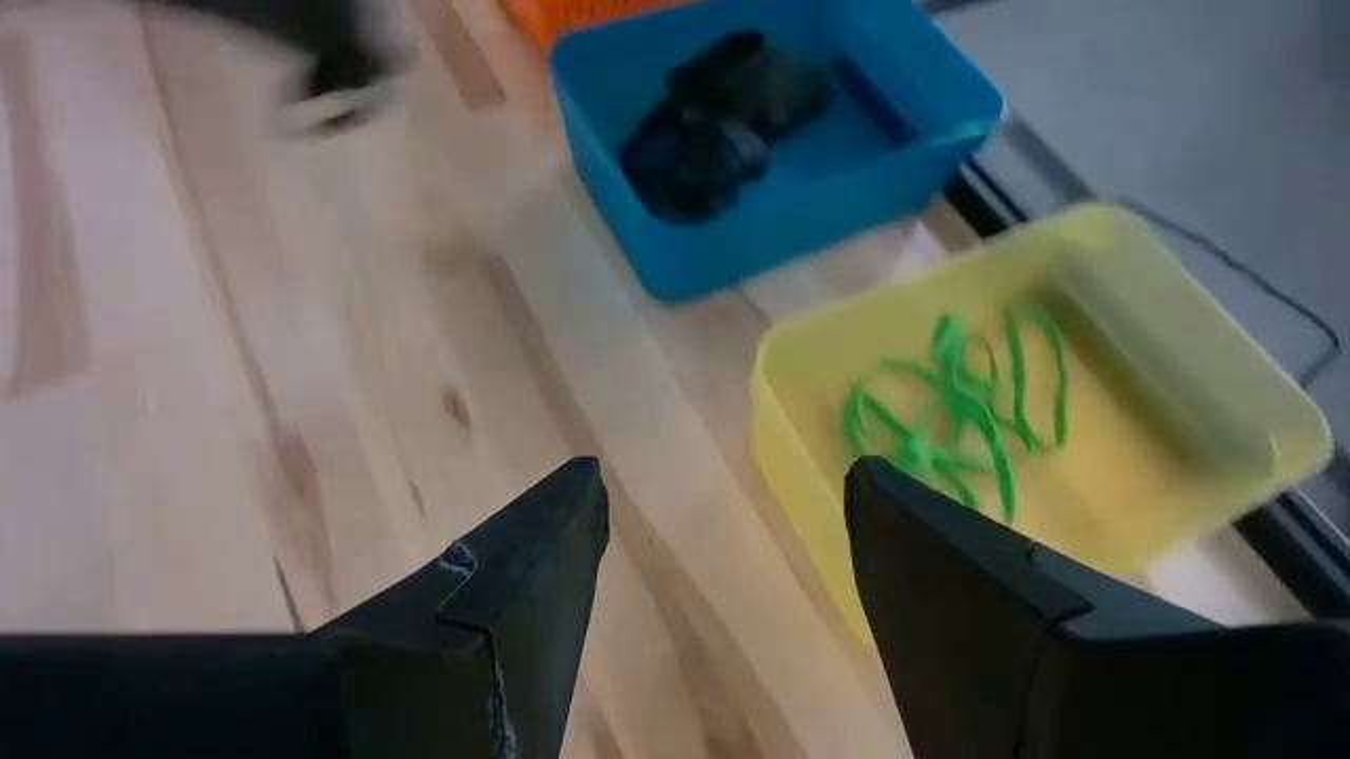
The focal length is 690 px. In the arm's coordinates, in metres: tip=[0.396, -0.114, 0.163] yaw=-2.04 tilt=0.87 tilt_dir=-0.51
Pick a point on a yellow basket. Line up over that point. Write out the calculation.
Yellow basket: pixel (1038, 433)
Going straight down, the gripper lands at: (676, 640)
Gap right in the picture ≈ 0.163 m
Gap up in the picture ≈ 0.088 m
Picture right, in the arm's axes = (cos(yaw), sin(yaw)) = (cos(-2.04), sin(-2.04)) = (-0.452, -0.892)
Picture up, in the arm's axes = (-sin(yaw), cos(yaw)) = (0.892, -0.452)
Move = gap right · picture right + gap up · picture up = 0.163 · (-0.452, -0.892) + 0.088 · (0.892, -0.452) = (0.005, -0.185) m
Target = tip + move = (0.396, -0.114) + (0.005, -0.185) = (0.401, -0.299) m
Distance to move = √(0.005² + (-0.185)²) = 0.185 m
Lined up before the move (within 0.02 m)? 0.185 ≥ 0.02, so no
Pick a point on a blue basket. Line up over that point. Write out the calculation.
Blue basket: pixel (785, 129)
Going straight down, the gripper lands at: (676, 640)
Gap right in the picture ≈ 0.060 m
Gap up in the picture ≈ 0.262 m
Picture right, in the arm's axes = (cos(yaw), sin(yaw)) = (cos(-2.04), sin(-2.04)) = (-0.452, -0.892)
Picture up, in the arm's axes = (-sin(yaw), cos(yaw)) = (0.892, -0.452)
Move = gap right · picture right + gap up · picture up = 0.060 · (-0.452, -0.892) + 0.262 · (0.892, -0.452) = (0.207, -0.172) m
Target = tip + move = (0.396, -0.114) + (0.207, -0.172) = (0.603, -0.286) m
Distance to move = √(0.207² + (-0.172)²) = 0.269 m
Lined up before the move (within 0.02 m)? 0.269 ≥ 0.02, so no
